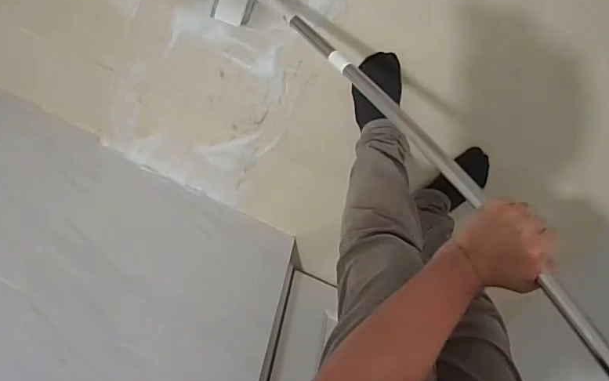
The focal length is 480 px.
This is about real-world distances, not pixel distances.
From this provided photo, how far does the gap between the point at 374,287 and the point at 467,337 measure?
0.577ft

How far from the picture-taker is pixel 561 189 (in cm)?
105.5

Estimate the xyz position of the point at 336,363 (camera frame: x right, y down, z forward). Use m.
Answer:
(0.024, 0.129, 0.345)

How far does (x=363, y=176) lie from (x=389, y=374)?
56.0 centimetres

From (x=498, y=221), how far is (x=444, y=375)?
0.870ft

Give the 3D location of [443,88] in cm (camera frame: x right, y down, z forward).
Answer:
(29.9, -22.4, 100.0)

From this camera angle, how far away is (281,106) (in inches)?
42.24

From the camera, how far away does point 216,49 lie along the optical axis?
101.3 cm

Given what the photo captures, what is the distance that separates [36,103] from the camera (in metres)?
1.142

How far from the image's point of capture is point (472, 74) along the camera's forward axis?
978 mm

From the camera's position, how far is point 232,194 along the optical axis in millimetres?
1213

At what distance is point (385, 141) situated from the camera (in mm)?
958

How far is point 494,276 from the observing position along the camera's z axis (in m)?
0.480

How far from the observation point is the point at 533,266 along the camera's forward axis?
17.57 inches

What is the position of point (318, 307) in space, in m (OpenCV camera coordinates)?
(0.035, 0.294, 1.189)
